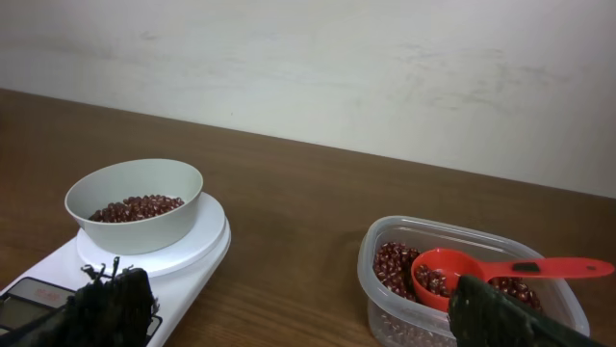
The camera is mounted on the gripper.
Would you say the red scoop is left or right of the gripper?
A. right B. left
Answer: A.
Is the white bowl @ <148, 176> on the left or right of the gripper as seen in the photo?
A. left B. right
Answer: A.
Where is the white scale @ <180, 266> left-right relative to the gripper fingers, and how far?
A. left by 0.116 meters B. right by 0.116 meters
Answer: A.
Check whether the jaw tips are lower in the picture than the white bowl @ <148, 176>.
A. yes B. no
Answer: A.
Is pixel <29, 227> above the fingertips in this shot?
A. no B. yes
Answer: B.
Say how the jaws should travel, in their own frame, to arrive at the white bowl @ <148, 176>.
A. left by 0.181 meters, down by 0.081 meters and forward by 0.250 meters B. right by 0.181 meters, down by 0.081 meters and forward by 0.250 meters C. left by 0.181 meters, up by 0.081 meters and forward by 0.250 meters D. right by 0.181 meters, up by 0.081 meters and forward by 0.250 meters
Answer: A.
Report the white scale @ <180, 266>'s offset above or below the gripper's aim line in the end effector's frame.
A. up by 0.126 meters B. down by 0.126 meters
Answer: B.
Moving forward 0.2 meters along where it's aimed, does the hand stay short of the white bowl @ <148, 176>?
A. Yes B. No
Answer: A.
